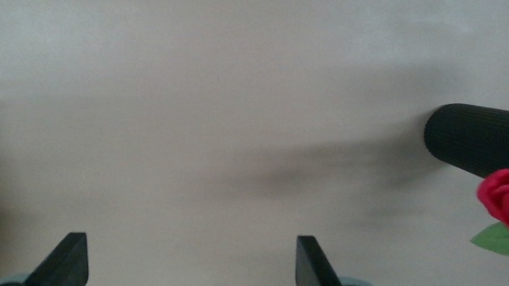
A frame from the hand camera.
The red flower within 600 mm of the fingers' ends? yes
